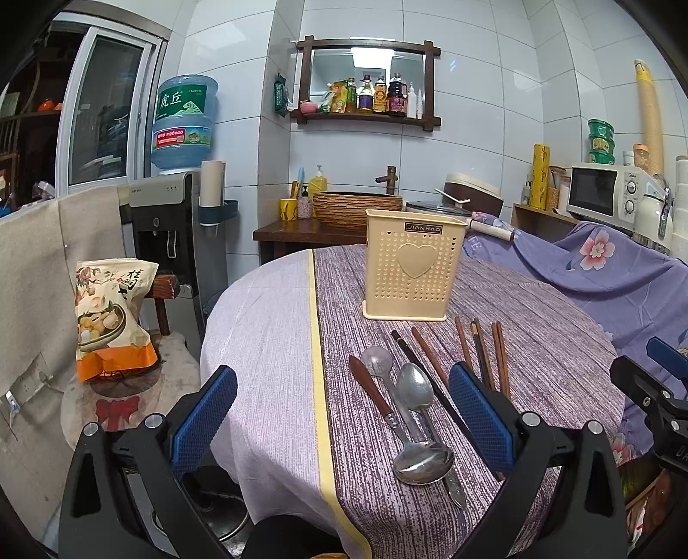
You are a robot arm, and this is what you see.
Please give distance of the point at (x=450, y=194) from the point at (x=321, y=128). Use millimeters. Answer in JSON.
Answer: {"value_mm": 747}
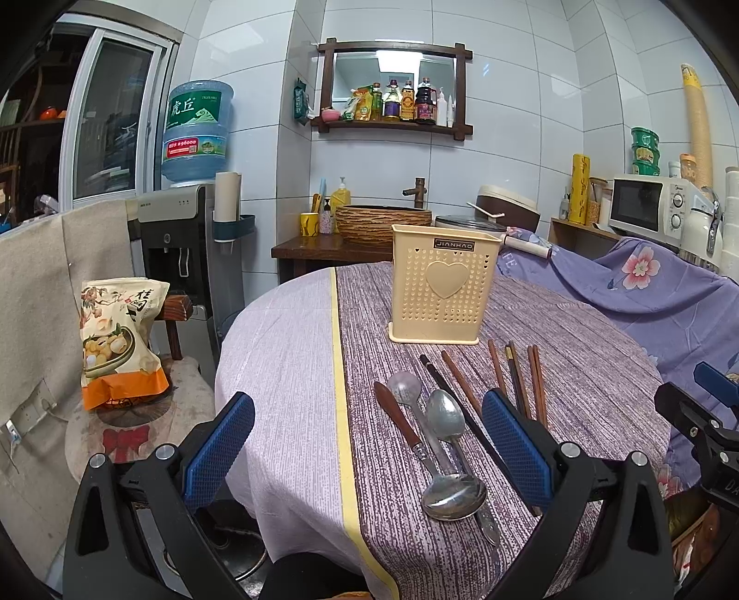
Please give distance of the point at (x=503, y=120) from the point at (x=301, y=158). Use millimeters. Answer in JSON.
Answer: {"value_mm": 1027}
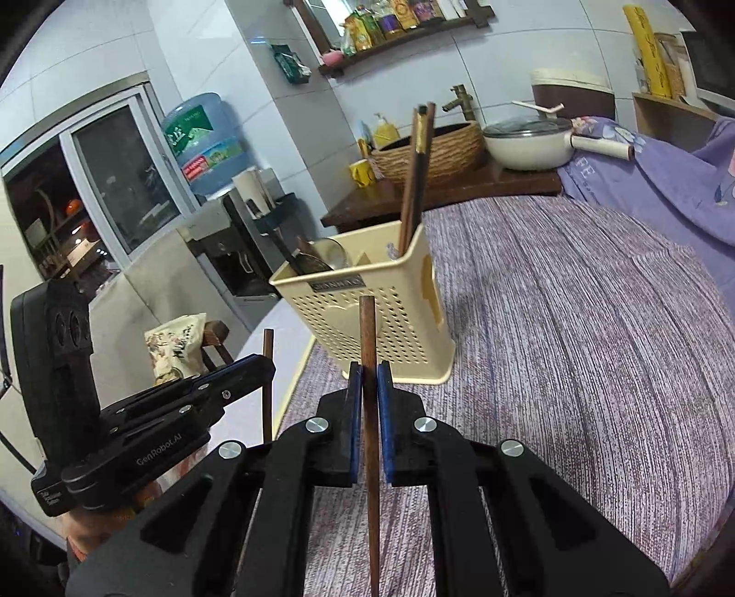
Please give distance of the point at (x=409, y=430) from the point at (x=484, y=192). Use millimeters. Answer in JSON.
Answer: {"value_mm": 742}
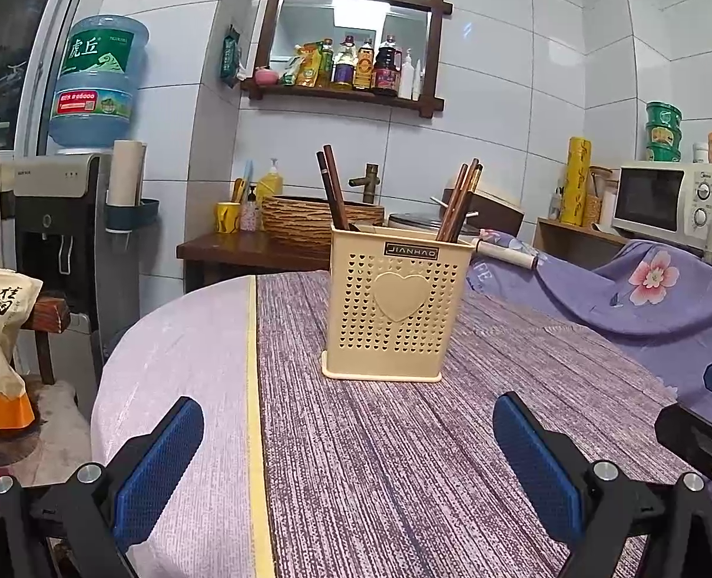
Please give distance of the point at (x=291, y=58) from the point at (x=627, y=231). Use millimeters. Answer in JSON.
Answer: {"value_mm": 1366}
